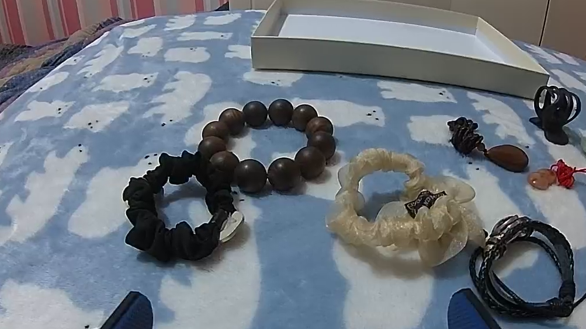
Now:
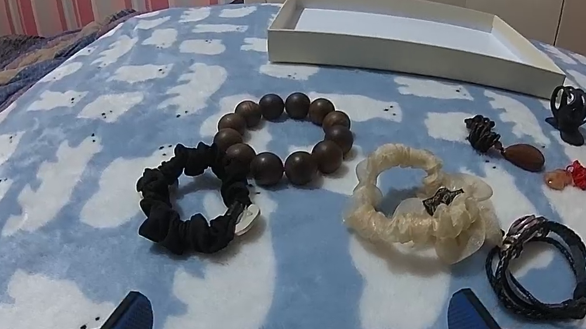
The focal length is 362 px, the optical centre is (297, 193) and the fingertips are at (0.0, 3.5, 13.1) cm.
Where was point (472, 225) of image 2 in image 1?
[454, 227]
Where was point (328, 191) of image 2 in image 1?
[311, 196]
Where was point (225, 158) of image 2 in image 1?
[210, 167]
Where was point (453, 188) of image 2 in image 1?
[435, 191]
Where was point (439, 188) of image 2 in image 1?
[421, 191]
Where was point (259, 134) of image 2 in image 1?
[243, 141]
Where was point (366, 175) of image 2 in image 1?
[348, 181]
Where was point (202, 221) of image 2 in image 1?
[187, 229]
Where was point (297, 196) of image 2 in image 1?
[280, 202]
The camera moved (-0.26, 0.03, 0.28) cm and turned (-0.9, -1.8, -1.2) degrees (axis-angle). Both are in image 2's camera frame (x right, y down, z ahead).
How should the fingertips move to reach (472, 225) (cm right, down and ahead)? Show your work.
In image 1: (454, 227)
Lens distortion: too large to triangulate
Estimated depth ~ 16.1 cm
Right of the camera ~ 8.5 cm
Down from the camera ~ 1.5 cm
From the fingertips = (right, down, depth) - fingertips = (8.5, 1.5, 16.1) - (0.0, 3.5, 13.1) = (8.5, -2.0, 3.0) cm
Would closing now pinch that exact spot? no
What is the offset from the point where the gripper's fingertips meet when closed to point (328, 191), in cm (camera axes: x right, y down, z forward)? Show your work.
In image 1: (311, 196)
Lens distortion: small
With the camera's turn undone = (311, 196) rotated by (0.9, 1.8, 1.2) degrees = (322, 191)
Disparity in x = 322 - 328 = -6 px, too small to triangulate
Estimated depth ~ 20.7 cm
Right of the camera = (x - centre x) * depth / focal length = (328 - 297) * 20.7 / 362 = 1.8 cm
Down from the camera = (y - centre y) * depth / focal length = (191 - 193) * 20.7 / 362 = -0.1 cm
From the fingertips = (right, down, depth) - fingertips = (1.8, -0.1, 20.7) - (0.0, 3.5, 13.1) = (1.8, -3.6, 7.6) cm
Would closing now pinch that exact spot? no
